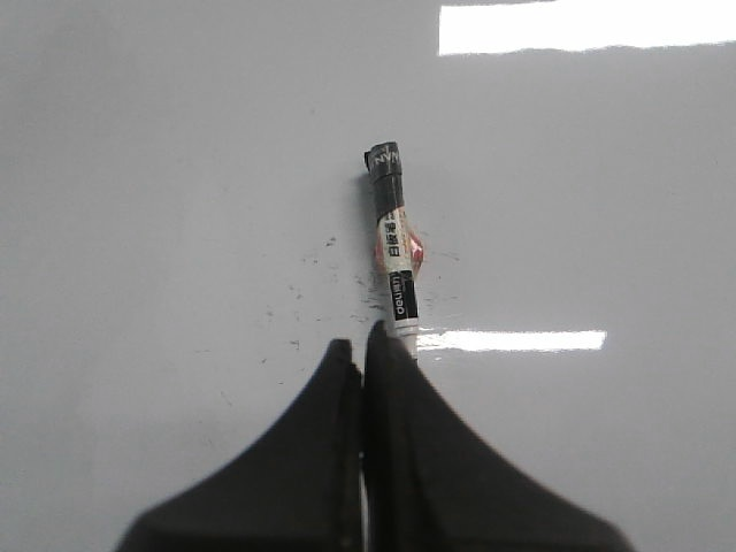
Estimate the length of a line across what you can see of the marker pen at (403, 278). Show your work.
Actual size ~ 12.4 cm
Opposite edges: (381, 144), (416, 352)
Size in the image = sqrt((416 - 381)**2 + (352 - 144)**2) = 211 px
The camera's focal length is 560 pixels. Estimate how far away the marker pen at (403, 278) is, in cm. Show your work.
Distance from the camera = focal length * actual size / size in the image = 560 * 12.4 / 211 = 32.9 cm
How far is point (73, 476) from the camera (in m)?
0.33
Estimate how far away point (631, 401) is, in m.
0.33
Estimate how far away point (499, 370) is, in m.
0.34
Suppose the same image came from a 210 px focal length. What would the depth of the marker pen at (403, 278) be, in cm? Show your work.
Distance from the camera = focal length * actual size / size in the image = 210 * 12.4 / 211 = 12.3 cm
